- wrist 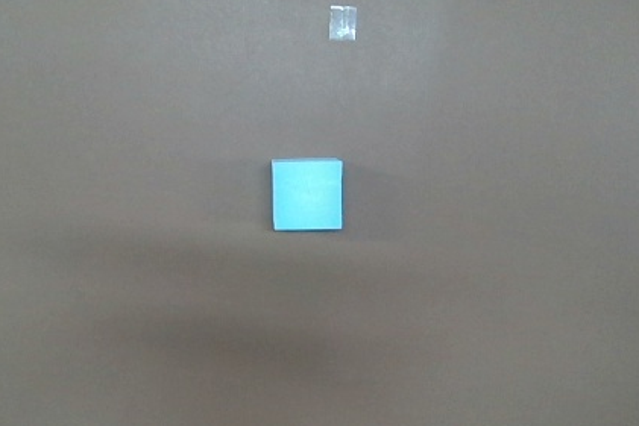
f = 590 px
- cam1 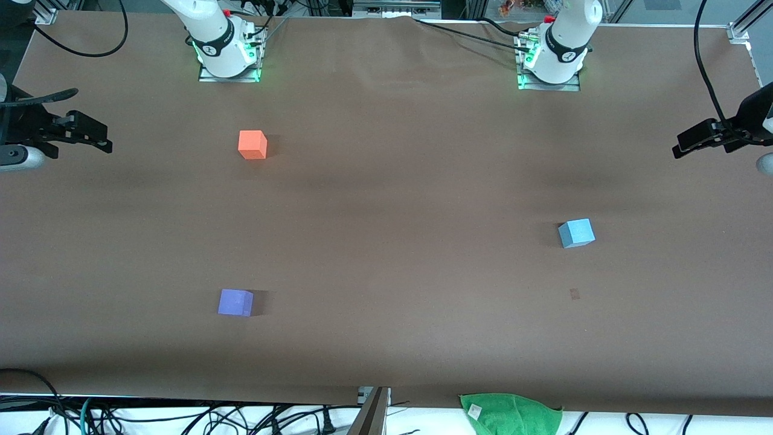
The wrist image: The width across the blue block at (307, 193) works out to 6.2 centimeters.
